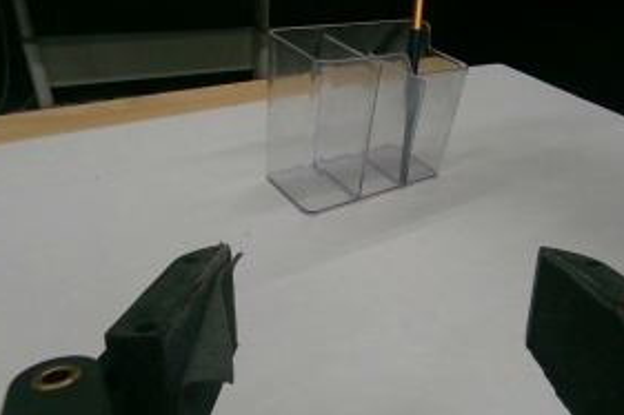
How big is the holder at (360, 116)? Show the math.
Actual size ≈ 13.2 cm
Edge pixels: (269, 116), (454, 116)
Apparent size = 454 - 269 = 185 px
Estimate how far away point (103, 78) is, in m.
1.523
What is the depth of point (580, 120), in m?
0.517
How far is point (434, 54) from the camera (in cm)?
35.3
